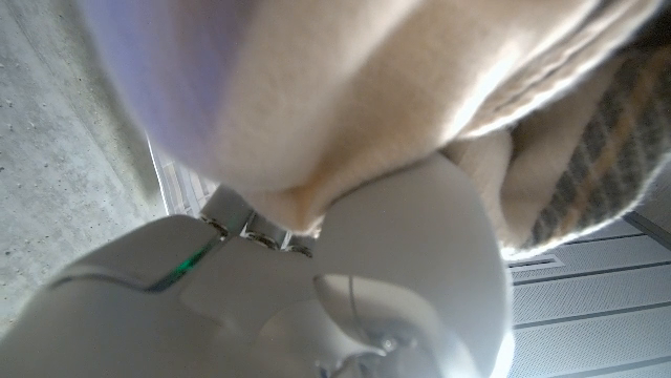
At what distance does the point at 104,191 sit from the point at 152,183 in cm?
12.8

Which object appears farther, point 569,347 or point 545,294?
point 545,294

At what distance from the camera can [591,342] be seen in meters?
1.051

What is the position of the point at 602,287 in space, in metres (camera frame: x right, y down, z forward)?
(1.447, 0.455, 1.241)

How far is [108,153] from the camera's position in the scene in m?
0.550

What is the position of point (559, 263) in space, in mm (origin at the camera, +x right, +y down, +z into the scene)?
(1327, 366, 1352)

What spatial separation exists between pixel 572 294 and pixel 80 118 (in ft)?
6.648

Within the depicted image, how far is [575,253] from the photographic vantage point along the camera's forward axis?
1397 mm

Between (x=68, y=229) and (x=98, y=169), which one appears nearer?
(x=68, y=229)

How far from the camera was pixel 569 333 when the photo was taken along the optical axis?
1.077 metres

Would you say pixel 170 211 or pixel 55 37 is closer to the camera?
pixel 55 37

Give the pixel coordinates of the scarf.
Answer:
[367, 84]

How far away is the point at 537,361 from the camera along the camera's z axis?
997mm

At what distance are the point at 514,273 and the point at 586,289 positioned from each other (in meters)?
0.336

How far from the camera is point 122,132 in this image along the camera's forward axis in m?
0.568

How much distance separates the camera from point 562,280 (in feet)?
4.163

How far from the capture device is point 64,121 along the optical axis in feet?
1.481

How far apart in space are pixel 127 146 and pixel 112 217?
16.6cm
